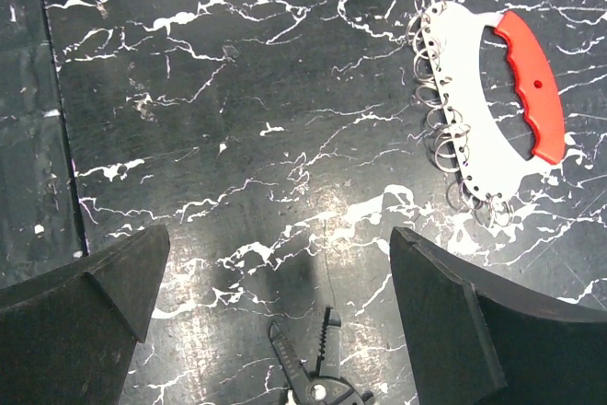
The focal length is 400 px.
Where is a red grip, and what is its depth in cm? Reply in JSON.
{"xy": [535, 82], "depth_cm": 29.1}
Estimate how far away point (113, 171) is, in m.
0.260
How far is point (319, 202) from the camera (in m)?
0.267
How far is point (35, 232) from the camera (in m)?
0.252
